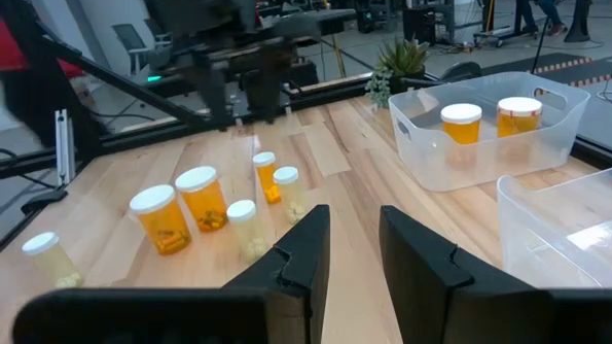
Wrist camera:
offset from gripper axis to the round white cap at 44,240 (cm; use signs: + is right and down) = (-27.8, 12.5)
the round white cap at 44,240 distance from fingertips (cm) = 34.7
